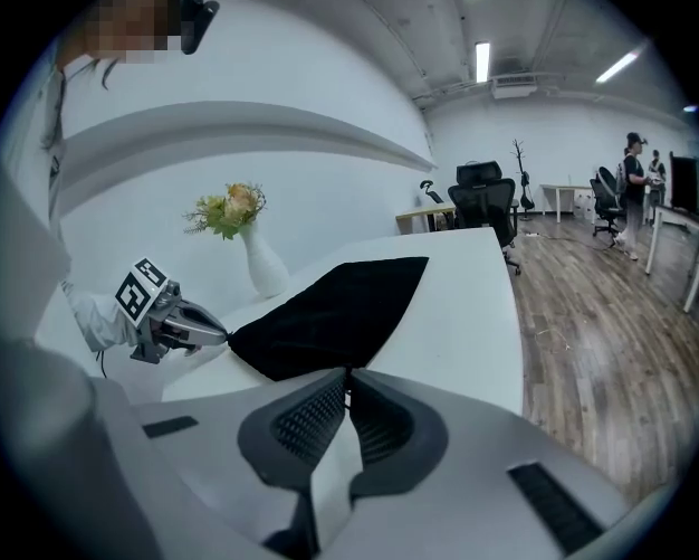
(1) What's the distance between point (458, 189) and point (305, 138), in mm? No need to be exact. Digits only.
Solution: 1098
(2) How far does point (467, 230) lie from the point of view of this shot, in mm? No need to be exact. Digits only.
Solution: 452
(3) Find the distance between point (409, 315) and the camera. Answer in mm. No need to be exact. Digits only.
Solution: 205
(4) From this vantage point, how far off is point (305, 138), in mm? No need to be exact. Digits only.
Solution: 794
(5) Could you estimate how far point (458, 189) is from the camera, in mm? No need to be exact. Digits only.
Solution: 1036
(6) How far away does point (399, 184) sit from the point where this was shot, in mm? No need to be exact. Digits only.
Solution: 1752
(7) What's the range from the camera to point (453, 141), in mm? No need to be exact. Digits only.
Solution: 2705
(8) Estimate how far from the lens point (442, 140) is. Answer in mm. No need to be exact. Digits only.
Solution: 2832
